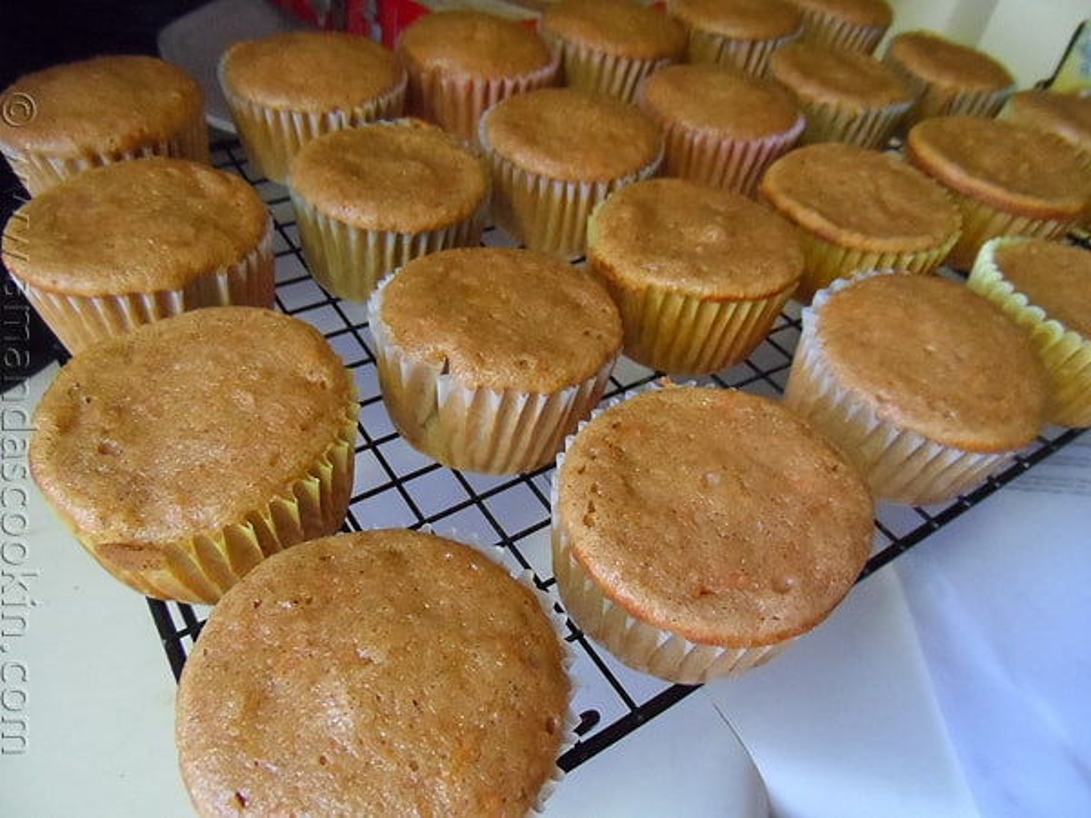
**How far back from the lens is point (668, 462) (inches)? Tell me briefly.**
In camera coordinates, point (668, 462) has a depth of 9.9in.

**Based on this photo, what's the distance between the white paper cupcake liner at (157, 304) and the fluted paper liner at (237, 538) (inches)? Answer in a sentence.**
The fluted paper liner at (237, 538) lies at a distance from the white paper cupcake liner at (157, 304) of about 2.9in.

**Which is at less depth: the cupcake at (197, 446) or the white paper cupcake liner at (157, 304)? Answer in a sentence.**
Measured from the camera, the closer of the cupcake at (197, 446) and the white paper cupcake liner at (157, 304) is the cupcake.

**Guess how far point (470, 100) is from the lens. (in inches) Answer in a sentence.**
From where the picture was taken, point (470, 100) is about 14.8in away.

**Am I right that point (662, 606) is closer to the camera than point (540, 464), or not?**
yes

